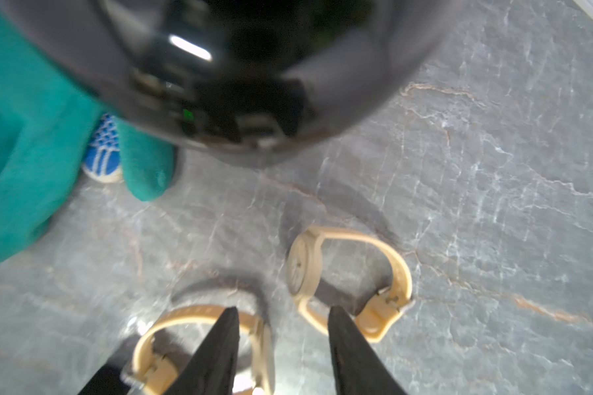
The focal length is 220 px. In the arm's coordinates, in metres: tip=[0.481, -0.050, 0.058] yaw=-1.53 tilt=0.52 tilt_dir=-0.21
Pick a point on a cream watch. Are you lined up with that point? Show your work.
Cream watch: at (385, 307)
Where the gripper would land: (270, 283)
Error right in the image ≈ 0.068 m
Error up in the image ≈ -0.012 m
Image right, in the arm's axes = (cos(yaw), sin(yaw)) = (cos(-1.53), sin(-1.53)) = (0.041, -0.999)
Image up, in the arm's axes = (-sin(yaw), cos(yaw)) = (0.999, 0.041)
Move = error right * image right + error up * image up = 0.068 * (0.041, -0.999) + (-0.012) * (0.999, 0.041) = (-0.009, -0.068) m
New position = tip + move = (0.481, -0.050) + (-0.009, -0.068) = (0.472, -0.118) m
Distance to move = sqrt((-0.009)^2 + (-0.068)^2) = 0.069 m
Lined up (within 0.02 m)? 0.069 >= 0.02, so no
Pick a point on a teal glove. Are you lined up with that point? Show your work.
Teal glove: at (29, 118)
Where the gripper would land: (270, 283)
Error right in the image ≈ -0.121 m
Error up in the image ≈ 0.087 m
Image right, in the arm's axes = (cos(yaw), sin(yaw)) = (cos(-1.53), sin(-1.53)) = (0.041, -0.999)
Image up, in the arm's axes = (-sin(yaw), cos(yaw)) = (0.999, 0.041)
Move = error right * image right + error up * image up = -0.121 * (0.041, -0.999) + 0.087 * (0.999, 0.041) = (0.082, 0.124) m
New position = tip + move = (0.481, -0.050) + (0.082, 0.124) = (0.563, 0.074) m
Distance to move = sqrt(0.082^2 + 0.124^2) = 0.149 m
Lined up (within 0.02 m)? 0.149 >= 0.02, so no
